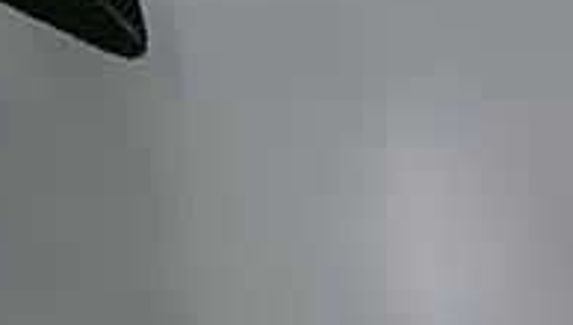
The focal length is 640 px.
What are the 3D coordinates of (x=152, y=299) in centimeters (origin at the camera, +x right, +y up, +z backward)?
(-5.1, -5.4, -25.8)

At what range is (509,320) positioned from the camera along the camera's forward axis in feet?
1.24

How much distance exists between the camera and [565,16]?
1.078 ft

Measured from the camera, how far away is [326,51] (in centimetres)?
26.6

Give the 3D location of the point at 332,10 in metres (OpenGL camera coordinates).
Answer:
(0.019, 0.061, -0.262)

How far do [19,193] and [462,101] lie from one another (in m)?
0.20

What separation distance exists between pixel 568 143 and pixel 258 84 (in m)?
0.20

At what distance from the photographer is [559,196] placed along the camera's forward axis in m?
0.37

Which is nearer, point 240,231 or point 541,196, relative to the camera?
point 240,231

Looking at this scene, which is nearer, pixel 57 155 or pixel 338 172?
pixel 57 155

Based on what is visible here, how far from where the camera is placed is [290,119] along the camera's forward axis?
10.49 inches

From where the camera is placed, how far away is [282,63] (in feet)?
0.85

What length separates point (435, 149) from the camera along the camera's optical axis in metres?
0.31

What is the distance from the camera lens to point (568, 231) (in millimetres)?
384

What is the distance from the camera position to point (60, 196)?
23.2 centimetres

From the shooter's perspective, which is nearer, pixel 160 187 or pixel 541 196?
pixel 160 187

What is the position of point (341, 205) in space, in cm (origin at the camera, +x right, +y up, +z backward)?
(2.5, -1.9, -29.0)

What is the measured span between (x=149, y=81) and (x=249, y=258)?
0.276 feet

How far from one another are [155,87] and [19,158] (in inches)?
1.93

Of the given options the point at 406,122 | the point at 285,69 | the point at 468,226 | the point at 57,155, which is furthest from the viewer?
the point at 468,226

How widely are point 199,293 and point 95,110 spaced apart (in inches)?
3.31

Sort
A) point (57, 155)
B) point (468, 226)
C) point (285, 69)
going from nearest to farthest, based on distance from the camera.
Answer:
point (57, 155) < point (285, 69) < point (468, 226)
